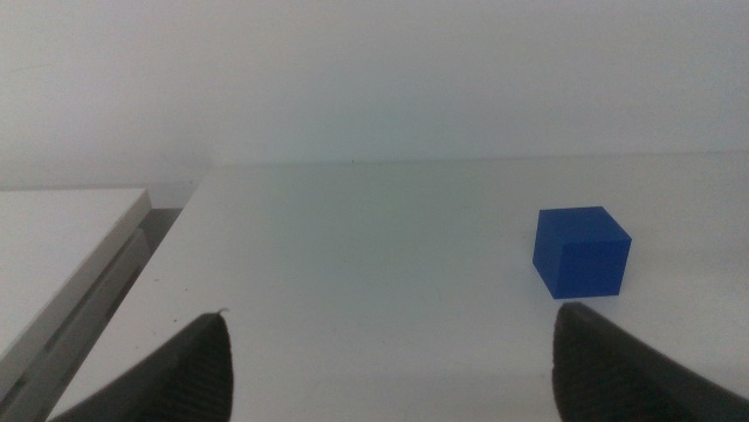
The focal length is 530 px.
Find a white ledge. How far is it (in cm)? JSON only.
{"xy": [70, 258], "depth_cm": 46.8}
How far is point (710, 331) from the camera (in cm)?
36.7
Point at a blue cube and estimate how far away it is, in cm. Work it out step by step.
Position in the image: (582, 251)
Edges: (532, 255), (628, 250)
Size in the image = √((628 - 532)² + (255 - 250)²) = 96 px
Physical size ≈ 7.2 cm
Distance from the camera = focal length × physical size / size in the image = 530 × 7.2 / 96 = 39.8 cm
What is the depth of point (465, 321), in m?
0.384
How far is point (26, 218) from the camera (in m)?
0.536
